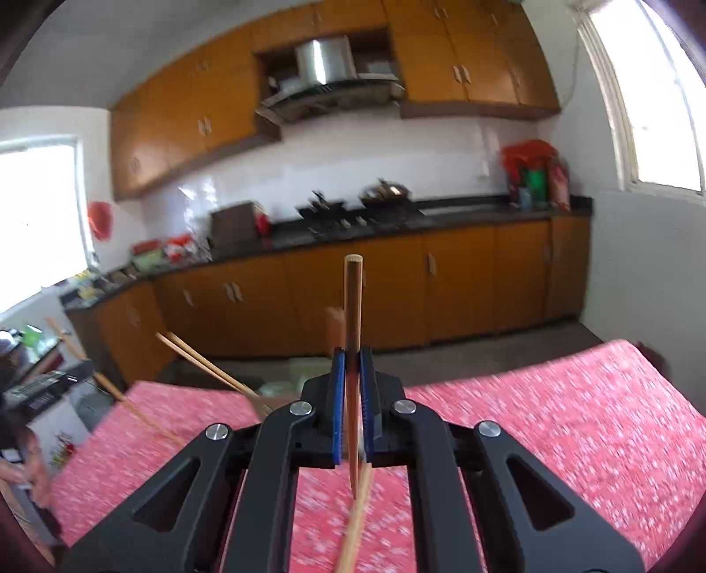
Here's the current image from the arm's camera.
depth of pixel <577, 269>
Close to 132 cm.
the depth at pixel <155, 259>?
I'd say 194 cm.
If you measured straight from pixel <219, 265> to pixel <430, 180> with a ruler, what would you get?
roughly 154 cm
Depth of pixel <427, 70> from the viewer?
Its depth is about 122 cm.
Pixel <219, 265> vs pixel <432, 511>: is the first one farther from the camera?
Yep.
